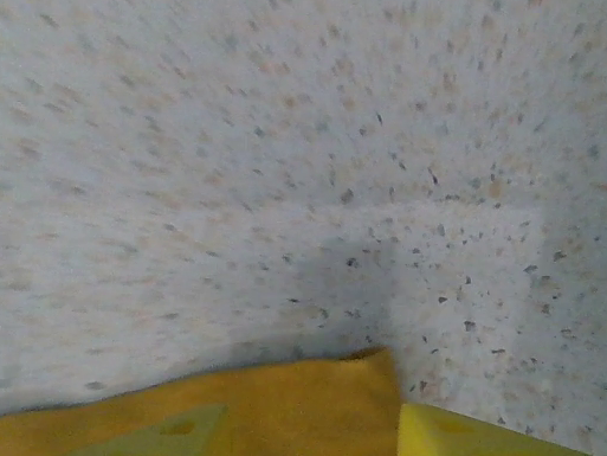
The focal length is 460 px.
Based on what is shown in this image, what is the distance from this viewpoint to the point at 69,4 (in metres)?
0.14

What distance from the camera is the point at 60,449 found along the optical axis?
12.9cm

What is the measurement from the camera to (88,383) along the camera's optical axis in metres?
0.13

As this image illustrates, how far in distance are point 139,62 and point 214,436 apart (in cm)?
10.9

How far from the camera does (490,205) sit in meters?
0.13

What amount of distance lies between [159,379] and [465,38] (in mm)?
129

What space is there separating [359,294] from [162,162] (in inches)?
2.66

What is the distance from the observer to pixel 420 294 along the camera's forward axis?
126 millimetres

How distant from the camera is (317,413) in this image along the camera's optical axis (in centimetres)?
12.5

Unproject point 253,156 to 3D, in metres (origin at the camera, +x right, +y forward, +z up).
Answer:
(-0.014, 0.133, 0.020)

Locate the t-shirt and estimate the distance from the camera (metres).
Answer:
(282, 386), 0.126 metres

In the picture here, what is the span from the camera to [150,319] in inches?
5.18

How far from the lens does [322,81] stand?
0.13 m

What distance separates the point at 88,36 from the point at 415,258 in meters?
0.12

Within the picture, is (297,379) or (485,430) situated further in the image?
(297,379)

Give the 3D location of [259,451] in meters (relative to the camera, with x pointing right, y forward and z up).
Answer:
(-0.012, 0.125, -0.062)
